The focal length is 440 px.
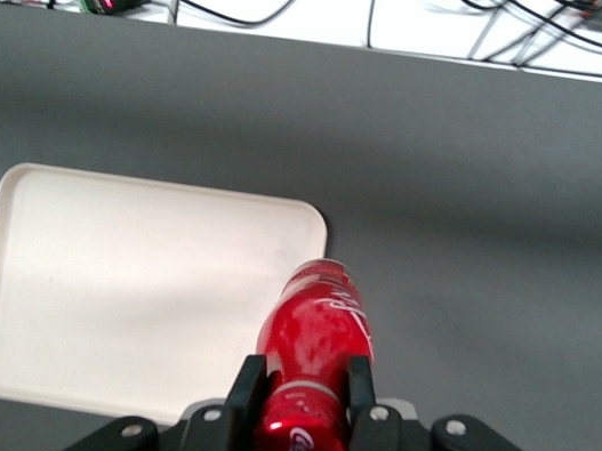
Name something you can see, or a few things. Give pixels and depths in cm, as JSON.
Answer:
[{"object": "bottle", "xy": [312, 354], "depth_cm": 15.4}]

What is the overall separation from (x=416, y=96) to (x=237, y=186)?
0.758 ft

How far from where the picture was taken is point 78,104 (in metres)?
0.53

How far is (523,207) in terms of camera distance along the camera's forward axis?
48.7 cm

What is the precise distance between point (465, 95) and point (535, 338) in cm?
29.0

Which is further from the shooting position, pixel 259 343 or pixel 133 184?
pixel 133 184

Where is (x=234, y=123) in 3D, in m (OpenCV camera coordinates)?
(-0.076, -0.118, 0.515)

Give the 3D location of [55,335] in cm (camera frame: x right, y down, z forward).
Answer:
(-28.5, 12.8, 52.5)

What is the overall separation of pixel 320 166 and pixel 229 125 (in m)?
0.12

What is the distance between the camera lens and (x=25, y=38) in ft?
1.76

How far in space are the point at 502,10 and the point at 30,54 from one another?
0.56 meters

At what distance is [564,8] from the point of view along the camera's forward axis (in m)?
0.49

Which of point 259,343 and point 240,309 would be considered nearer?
point 259,343

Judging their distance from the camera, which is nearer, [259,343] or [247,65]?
[259,343]

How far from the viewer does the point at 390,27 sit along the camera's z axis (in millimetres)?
511

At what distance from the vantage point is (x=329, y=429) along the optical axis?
0.383 feet

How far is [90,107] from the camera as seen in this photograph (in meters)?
0.53

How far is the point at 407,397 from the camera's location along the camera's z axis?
49.1cm
